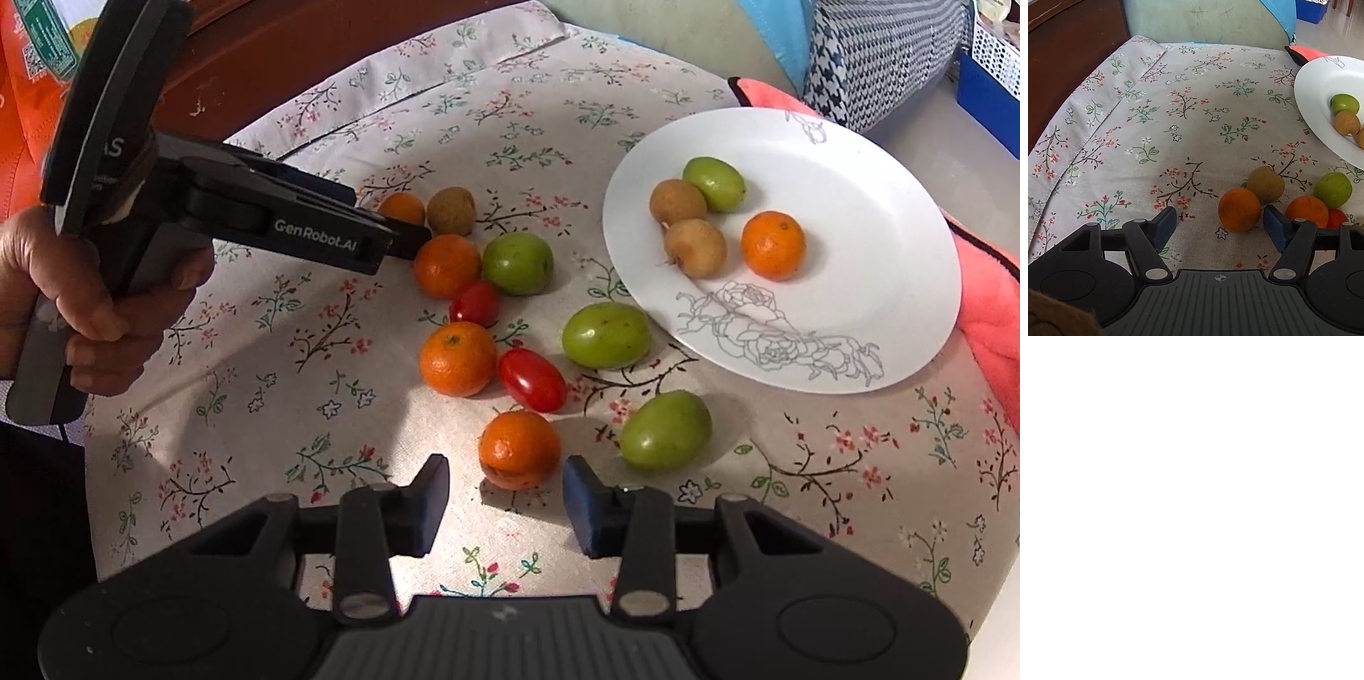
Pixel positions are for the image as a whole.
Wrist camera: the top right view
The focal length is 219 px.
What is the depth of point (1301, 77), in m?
0.253
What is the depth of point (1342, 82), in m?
0.259
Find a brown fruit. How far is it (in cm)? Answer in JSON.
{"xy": [1265, 184], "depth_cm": 16.1}
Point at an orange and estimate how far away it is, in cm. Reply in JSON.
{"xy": [1239, 210], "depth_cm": 14.7}
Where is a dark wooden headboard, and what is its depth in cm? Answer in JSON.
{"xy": [1045, 58], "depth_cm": 17.4}
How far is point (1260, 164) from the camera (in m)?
0.195
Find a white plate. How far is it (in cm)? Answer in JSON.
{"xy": [1317, 79], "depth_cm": 25.7}
